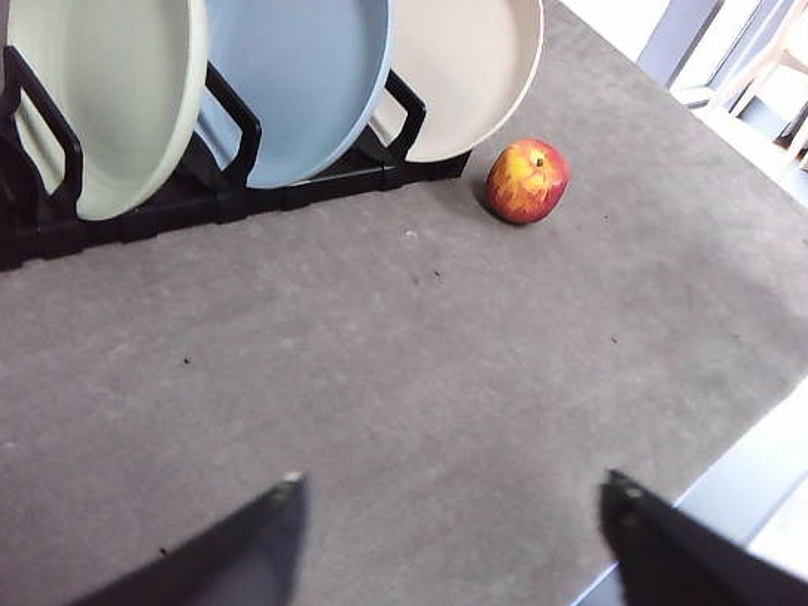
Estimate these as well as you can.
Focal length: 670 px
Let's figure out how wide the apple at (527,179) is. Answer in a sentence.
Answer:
The apple at (527,179) measures 6.8 cm across.
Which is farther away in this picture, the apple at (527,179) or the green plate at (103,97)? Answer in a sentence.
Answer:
Depth comparison of the apple at (527,179) and the green plate at (103,97): the farther is the apple.
